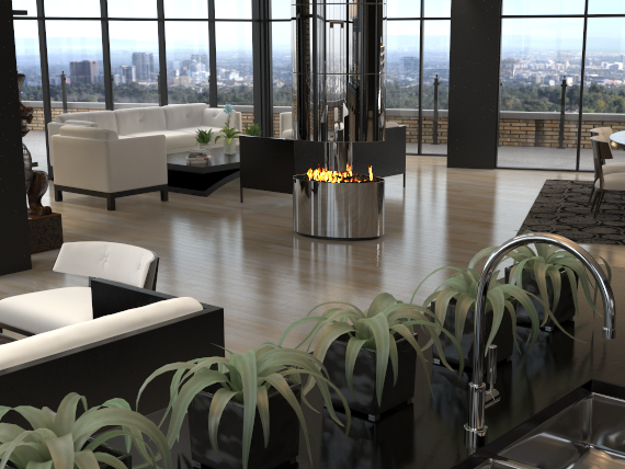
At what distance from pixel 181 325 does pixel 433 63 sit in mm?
11399

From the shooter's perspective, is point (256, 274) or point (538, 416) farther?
point (256, 274)

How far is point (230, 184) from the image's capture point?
12.1 metres

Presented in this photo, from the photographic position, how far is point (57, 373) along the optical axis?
131 inches

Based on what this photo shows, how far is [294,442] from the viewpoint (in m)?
1.76

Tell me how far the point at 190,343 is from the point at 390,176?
9028mm

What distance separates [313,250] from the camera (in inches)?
330

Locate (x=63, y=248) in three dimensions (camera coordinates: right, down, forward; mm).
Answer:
(-1425, 80, 5542)

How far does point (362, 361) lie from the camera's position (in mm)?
1949

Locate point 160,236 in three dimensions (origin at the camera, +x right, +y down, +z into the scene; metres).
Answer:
(-1.41, 0.02, 9.02)

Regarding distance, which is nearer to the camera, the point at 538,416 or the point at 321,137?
the point at 538,416

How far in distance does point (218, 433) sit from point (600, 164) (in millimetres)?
8394

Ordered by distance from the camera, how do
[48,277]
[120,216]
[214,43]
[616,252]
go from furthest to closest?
1. [214,43]
2. [120,216]
3. [616,252]
4. [48,277]

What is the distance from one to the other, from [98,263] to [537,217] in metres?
5.45

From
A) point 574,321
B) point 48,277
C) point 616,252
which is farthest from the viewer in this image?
point 616,252

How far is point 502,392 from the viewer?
2098mm

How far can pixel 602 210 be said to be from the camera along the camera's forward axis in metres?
10.0

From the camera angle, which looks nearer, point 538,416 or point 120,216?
point 538,416

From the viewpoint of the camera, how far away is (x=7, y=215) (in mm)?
7537

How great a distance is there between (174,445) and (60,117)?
1096cm

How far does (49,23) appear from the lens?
40.5ft

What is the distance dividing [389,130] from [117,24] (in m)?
4.27

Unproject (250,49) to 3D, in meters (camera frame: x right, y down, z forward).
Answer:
(-0.96, -2.87, 15.15)
